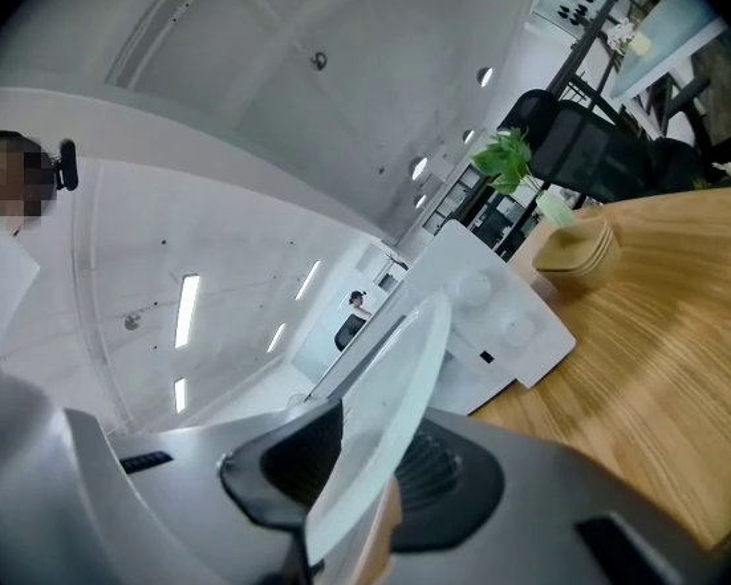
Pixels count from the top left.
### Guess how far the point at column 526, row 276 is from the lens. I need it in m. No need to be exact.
0.47 metres

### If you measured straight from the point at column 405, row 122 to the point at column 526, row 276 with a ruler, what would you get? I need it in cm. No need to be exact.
379 centimetres

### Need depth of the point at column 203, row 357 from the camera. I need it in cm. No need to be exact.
304 centimetres

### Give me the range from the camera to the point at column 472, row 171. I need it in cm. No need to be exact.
498 centimetres

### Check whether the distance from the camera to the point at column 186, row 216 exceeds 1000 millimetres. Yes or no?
Yes

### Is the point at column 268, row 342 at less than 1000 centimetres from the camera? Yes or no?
Yes

